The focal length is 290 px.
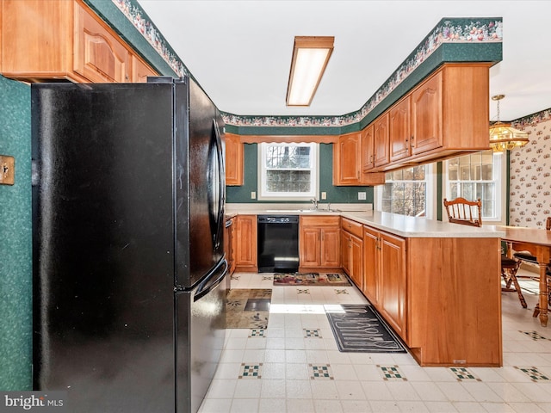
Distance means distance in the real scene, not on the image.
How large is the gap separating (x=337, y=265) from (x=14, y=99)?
11.9 ft

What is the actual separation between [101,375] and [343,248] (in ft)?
10.1

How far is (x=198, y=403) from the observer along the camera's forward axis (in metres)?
1.42

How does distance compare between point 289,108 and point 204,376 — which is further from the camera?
point 289,108

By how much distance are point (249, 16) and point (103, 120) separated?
4.39 feet

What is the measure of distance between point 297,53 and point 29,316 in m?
2.32

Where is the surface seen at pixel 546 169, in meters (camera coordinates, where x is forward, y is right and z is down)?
(4.01, 3.80, -0.53)

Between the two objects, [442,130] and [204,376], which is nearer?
[204,376]

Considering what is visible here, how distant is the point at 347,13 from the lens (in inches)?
77.7

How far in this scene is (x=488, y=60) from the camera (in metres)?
2.05

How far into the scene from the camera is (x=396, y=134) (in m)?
2.95

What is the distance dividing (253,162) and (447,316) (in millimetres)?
3483

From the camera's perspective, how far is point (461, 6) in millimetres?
1912

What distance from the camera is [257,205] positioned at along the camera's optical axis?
468 cm

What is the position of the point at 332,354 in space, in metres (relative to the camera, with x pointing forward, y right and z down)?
(2.00, 0.40, 1.03)

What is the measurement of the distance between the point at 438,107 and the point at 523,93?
227cm

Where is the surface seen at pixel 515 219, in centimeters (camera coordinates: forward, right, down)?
(455, 383, 21)

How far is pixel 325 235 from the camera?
4.00m

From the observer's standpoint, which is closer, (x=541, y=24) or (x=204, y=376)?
(x=204, y=376)

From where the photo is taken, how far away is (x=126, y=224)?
1.28 metres

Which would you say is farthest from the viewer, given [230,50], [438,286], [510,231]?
[510,231]

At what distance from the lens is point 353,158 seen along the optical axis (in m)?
4.31

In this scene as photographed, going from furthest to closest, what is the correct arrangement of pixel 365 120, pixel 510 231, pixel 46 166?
pixel 365 120, pixel 510 231, pixel 46 166
